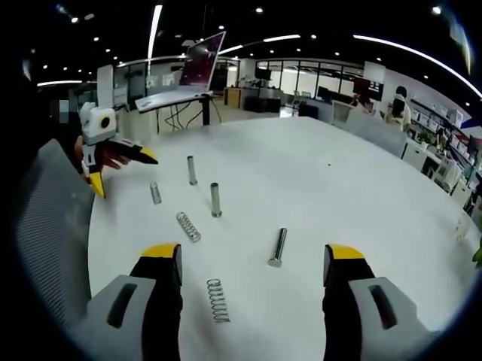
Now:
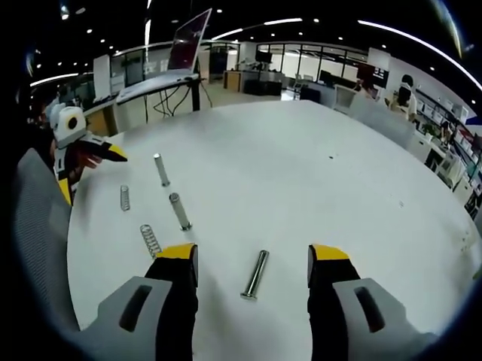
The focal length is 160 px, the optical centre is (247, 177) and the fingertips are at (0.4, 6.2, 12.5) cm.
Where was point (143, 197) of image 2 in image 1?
[172, 193]
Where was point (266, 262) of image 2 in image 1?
[285, 237]
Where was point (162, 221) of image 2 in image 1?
[194, 211]
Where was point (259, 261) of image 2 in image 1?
[280, 235]
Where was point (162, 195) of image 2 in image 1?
[191, 192]
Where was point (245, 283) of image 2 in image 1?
[271, 252]
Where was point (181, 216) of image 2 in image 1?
[217, 202]
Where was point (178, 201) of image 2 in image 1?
[217, 189]
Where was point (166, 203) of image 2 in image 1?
[196, 197]
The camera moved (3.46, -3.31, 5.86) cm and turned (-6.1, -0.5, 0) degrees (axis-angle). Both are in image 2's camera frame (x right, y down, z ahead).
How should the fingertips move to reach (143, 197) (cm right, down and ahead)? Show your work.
In image 1: (172, 193)
Lens distortion: too large to triangulate
Depth: about 22.1 cm
Right of the camera: about -17.1 cm
Down from the camera: about 3.3 cm
Offset = (right, down, depth) - fingertips = (-17.1, 3.3, 22.1) - (0.4, 6.2, 12.5) = (-17.5, -2.9, 9.6) cm
Would closing now pinch that exact spot? no
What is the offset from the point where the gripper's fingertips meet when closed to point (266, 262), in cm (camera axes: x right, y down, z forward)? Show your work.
In image 1: (285, 237)
Lens distortion: too large to triangulate
Depth: about 16.0 cm
Right of the camera: about 2.1 cm
Down from the camera: about 9.6 cm
Offset = (right, down, depth) - fingertips = (2.1, 9.6, 16.0) - (0.4, 6.2, 12.5) = (1.7, 3.4, 3.5) cm
Would closing now pinch that exact spot? no
